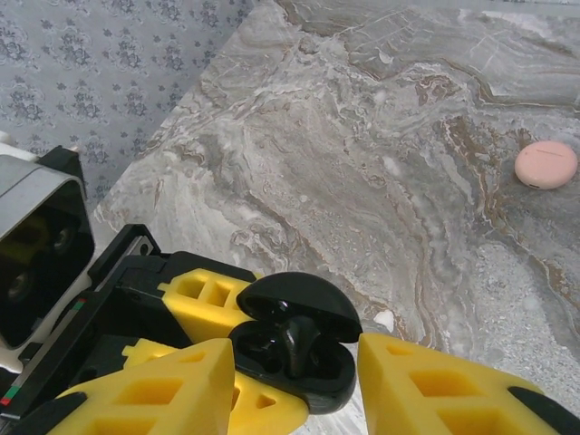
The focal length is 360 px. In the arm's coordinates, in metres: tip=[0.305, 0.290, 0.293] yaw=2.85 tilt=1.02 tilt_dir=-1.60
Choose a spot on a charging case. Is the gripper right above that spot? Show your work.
Charging case: pixel (304, 362)
Where the gripper would land: (336, 367)
Gap right in the picture ≈ -0.010 m
Gap up in the picture ≈ 0.001 m
Picture right, in the arm's axes = (cos(yaw), sin(yaw)) = (cos(2.85), sin(2.85)) = (-0.958, 0.287)
Picture up, in the arm's axes = (-sin(yaw), cos(yaw)) = (-0.287, -0.958)
Move = gap right × picture right + gap up × picture up = -0.010 × (-0.958, 0.287) + 0.001 × (-0.287, -0.958) = (0.009, -0.004) m
Goal = tip + move = (0.305, 0.290) + (0.009, -0.004) = (0.314, 0.286) m
Length of the move = √(0.009² + (-0.004)²) = 0.010 m
Lined up (within 0.02 m)? 0.010 < 0.02, so yes
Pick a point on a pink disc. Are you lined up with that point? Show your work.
Pink disc: pixel (546, 164)
Where the gripper would land: (336, 367)
Gap right in the picture ≈ 0.157 m
Gap up in the picture ≈ 0.190 m
Picture right, in the arm's axes = (cos(yaw), sin(yaw)) = (cos(2.85), sin(2.85)) = (-0.958, 0.287)
Picture up, in the arm's axes = (-sin(yaw), cos(yaw)) = (-0.287, -0.958)
Move = gap right × picture right + gap up × picture up = 0.157 × (-0.958, 0.287) + 0.190 × (-0.287, -0.958) = (-0.205, -0.137) m
Goal = tip + move = (0.305, 0.290) + (-0.205, -0.137) = (0.100, 0.153) m
Length of the move = √((-0.205)² + (-0.137)²) = 0.247 m
Lined up (within 0.02 m)? 0.247 ≥ 0.02, so no
